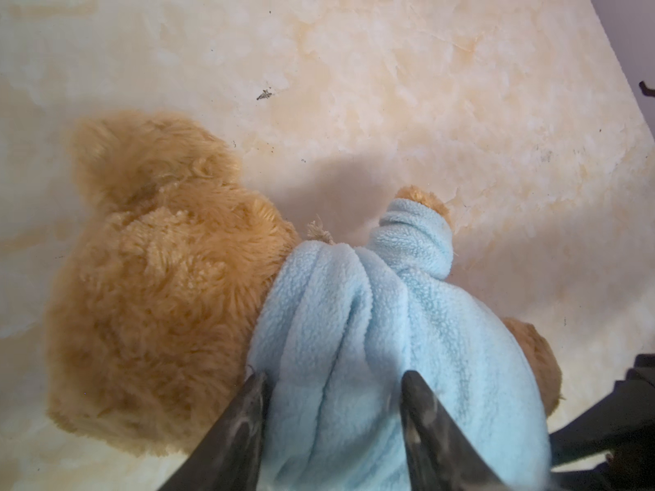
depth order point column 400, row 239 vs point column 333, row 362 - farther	point column 400, row 239
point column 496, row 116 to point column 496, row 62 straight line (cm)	7.2
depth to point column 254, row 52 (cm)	22.3
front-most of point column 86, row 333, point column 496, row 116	point column 86, row 333
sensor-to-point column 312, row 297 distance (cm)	9.8
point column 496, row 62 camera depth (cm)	31.9
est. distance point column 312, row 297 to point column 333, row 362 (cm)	2.1
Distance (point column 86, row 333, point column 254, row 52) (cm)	22.0
